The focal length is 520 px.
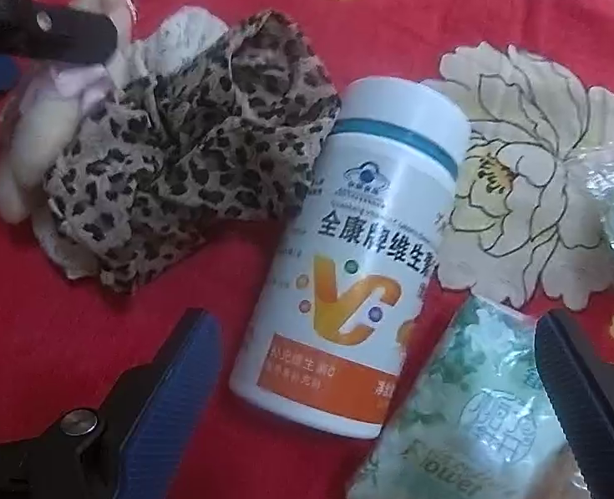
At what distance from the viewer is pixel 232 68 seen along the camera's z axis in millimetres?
149

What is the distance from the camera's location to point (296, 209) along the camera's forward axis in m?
0.157

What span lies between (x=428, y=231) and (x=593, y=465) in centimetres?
8.9

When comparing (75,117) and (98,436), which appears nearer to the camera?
(98,436)

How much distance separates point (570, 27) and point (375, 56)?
0.311 feet

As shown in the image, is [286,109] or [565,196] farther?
[565,196]

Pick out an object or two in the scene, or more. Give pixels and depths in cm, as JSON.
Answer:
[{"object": "green tissue pack", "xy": [460, 434], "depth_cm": 14.0}, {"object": "bear", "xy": [44, 126], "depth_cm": 14.9}, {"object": "white bottle", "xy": [362, 261], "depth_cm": 14.3}, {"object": "leopard-print cloth", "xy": [203, 151], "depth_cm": 15.1}]

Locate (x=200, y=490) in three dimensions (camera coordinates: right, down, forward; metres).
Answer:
(-0.039, 0.083, 0.162)

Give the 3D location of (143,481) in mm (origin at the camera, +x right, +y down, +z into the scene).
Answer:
(-29, 40, 79)

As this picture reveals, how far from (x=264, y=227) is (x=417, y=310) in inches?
2.54

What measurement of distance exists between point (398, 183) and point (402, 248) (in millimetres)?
19

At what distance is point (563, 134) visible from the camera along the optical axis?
18.5cm

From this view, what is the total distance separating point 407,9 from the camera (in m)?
0.212

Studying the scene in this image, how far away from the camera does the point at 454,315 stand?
161mm

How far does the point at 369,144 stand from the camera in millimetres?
152

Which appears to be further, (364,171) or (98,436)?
(364,171)

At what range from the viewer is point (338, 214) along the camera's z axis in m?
0.148

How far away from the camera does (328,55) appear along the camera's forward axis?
0.681ft
